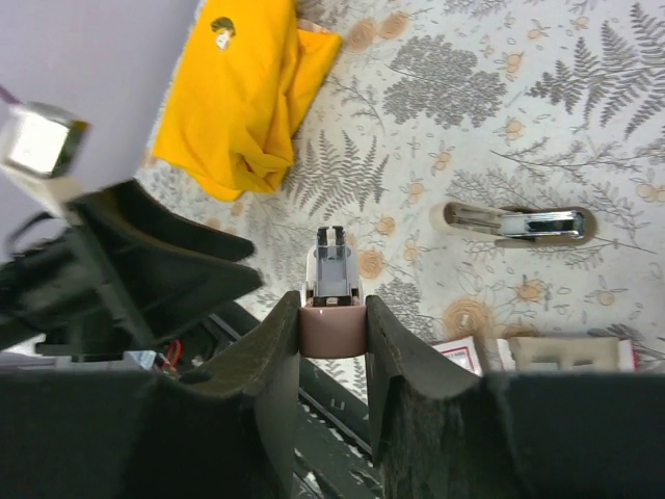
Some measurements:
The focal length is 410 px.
In this image, the depth of the spot at pixel column 618, row 227 is roughly 27.7 cm.
The picture puts the spot at pixel column 486, row 232 at a depth of 29.6 cm.
The actual distance between the spot at pixel column 544, row 112 and the spot at pixel column 420, row 467 is close to 33.1 cm.
Of the spot at pixel column 211, row 244 and the spot at pixel column 590, row 325, the one nearer the lens is the spot at pixel column 590, row 325.
